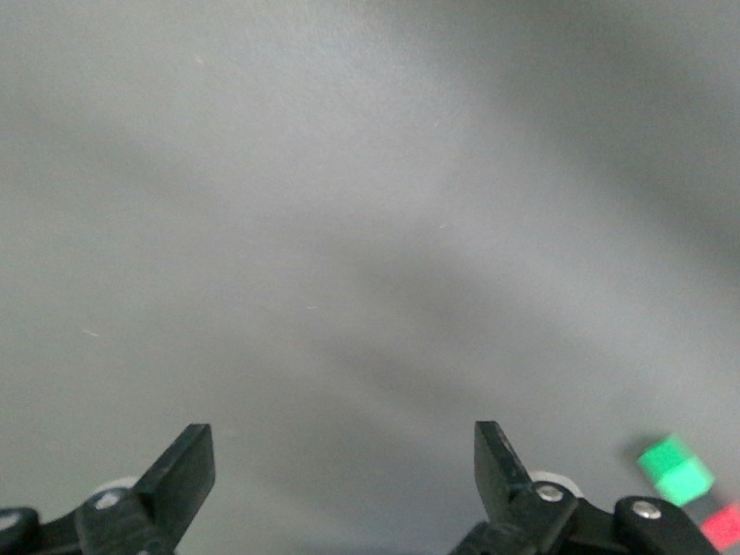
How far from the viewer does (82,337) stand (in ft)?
1.34

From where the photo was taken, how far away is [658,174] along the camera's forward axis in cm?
35.4

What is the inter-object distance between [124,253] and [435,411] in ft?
1.03

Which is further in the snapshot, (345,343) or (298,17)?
(345,343)

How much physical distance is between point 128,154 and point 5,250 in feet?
0.48

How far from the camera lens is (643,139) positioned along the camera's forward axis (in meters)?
0.35

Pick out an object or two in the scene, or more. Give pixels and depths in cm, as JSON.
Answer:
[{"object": "green cube", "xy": [678, 472], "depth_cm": 42.7}]

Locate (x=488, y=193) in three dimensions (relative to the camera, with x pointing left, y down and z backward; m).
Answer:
(-0.093, -0.072, -0.362)

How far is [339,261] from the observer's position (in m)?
0.38

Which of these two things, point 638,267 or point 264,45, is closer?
point 264,45

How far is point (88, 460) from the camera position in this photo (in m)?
0.45

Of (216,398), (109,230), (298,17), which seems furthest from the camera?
(216,398)

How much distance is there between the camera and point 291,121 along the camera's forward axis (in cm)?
34.9

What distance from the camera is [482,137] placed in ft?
1.14

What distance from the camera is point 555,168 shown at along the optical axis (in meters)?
0.35

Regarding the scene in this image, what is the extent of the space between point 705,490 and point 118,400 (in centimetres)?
58.9

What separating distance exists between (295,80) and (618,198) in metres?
0.27

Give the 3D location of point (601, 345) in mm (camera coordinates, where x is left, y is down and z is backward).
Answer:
(-207, 57, -404)
